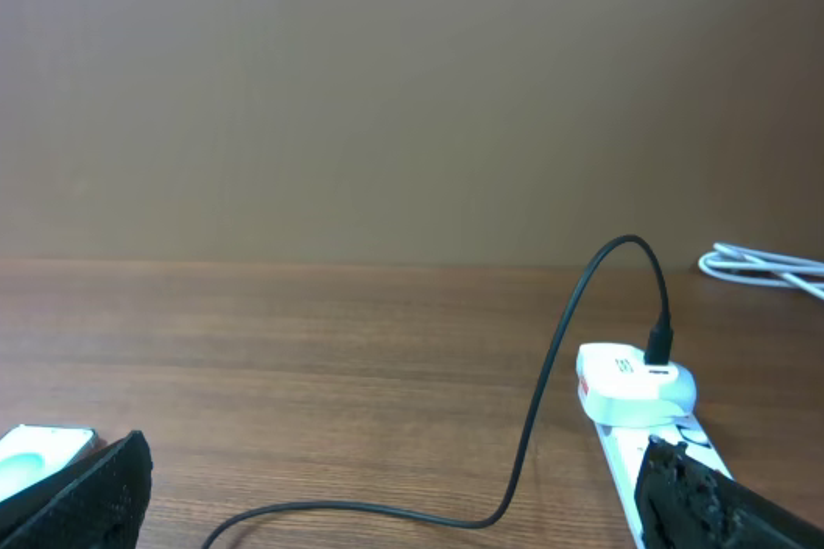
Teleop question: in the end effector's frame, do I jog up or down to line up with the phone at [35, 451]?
down
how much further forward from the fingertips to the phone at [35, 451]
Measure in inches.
about 8 inches
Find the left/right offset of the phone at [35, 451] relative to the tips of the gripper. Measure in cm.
left: 25 centimeters
